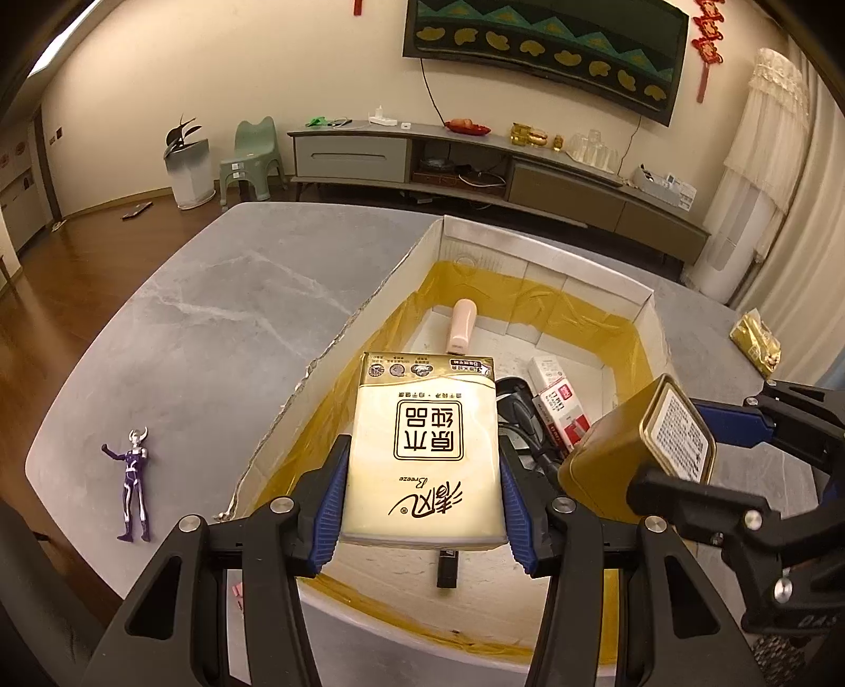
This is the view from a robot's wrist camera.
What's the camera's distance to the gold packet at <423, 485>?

9.4 centimetres

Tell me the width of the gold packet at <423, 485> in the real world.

4.8 centimetres

